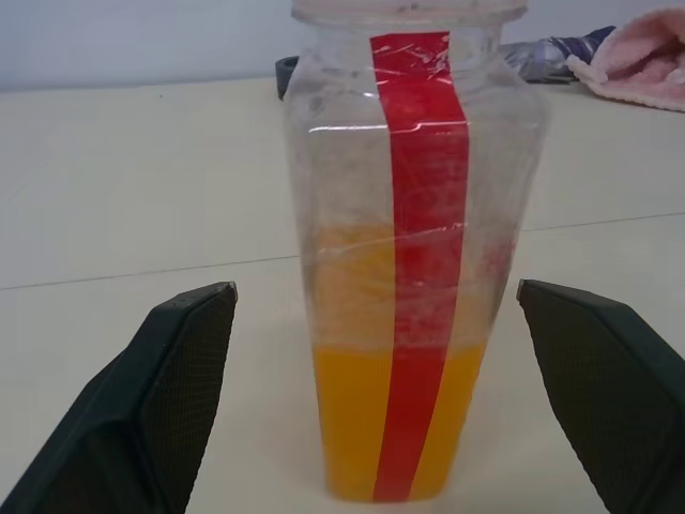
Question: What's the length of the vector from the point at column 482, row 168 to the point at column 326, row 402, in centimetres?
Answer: Approximately 6.9 centimetres.

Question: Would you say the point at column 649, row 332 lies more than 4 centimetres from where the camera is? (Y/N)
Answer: Y

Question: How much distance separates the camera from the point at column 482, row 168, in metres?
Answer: Close to 0.075 metres.

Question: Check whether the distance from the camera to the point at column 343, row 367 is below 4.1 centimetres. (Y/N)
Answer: N

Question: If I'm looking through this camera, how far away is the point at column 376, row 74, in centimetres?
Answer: Roughly 8.4 centimetres.

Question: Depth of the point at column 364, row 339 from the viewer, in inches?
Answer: Depth: 3.7 inches.

